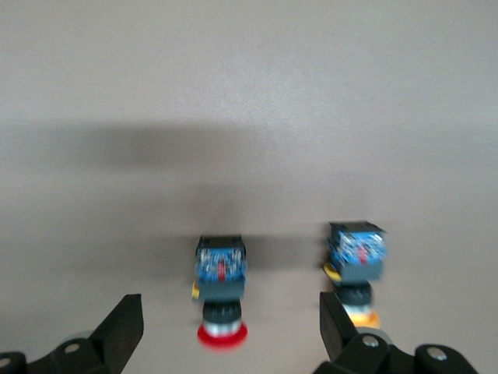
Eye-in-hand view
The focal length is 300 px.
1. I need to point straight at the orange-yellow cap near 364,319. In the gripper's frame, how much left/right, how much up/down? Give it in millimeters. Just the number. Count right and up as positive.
+96, -45
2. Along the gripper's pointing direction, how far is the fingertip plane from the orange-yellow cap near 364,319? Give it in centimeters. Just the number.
5.3
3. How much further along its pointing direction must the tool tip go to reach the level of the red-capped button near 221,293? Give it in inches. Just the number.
1.7
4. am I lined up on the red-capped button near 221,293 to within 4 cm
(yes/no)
Yes.
